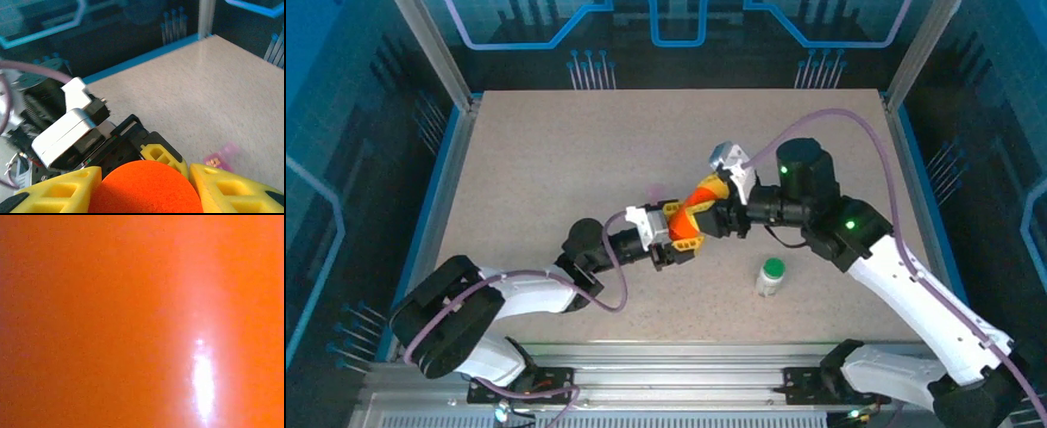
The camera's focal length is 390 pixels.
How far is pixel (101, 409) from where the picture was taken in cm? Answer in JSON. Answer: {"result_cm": 4.6}
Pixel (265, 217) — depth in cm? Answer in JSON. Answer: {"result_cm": 5.3}
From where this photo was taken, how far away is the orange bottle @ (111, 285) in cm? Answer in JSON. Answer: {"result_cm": 4.6}
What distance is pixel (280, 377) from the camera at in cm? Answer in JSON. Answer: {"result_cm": 5.6}
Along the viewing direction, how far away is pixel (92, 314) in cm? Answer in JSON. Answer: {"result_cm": 4.6}
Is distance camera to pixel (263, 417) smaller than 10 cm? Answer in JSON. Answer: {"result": true}
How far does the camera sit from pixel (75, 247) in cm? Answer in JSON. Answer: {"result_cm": 4.5}
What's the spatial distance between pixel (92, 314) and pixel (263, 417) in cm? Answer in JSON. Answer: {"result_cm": 2.6}
